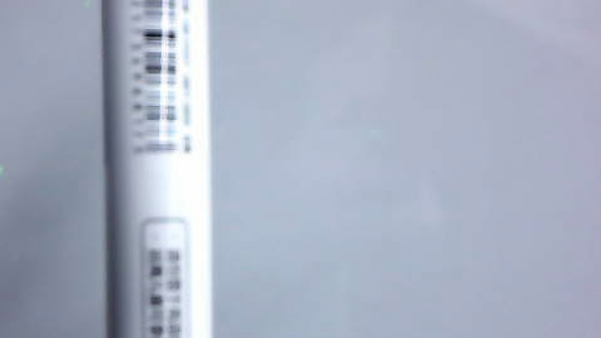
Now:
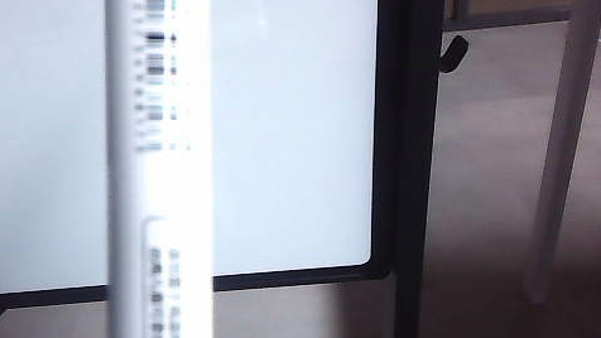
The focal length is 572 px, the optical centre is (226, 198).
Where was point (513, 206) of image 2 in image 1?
out of view
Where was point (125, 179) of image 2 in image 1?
moved
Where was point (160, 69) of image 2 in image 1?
moved
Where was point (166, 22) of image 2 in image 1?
moved
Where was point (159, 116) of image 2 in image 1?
moved
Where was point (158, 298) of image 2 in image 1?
moved
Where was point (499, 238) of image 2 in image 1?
out of view
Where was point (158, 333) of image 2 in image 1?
moved
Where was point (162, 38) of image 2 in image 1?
moved
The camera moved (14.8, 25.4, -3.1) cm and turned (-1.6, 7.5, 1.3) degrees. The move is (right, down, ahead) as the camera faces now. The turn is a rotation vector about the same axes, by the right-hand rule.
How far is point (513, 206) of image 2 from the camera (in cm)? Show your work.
In image 1: out of view, so can't triangulate
Depth by eye ≈ 170.1 cm
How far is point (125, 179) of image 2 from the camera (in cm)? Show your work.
In image 1: it moved, so can't triangulate
Depth by eye ≈ 7.5 cm
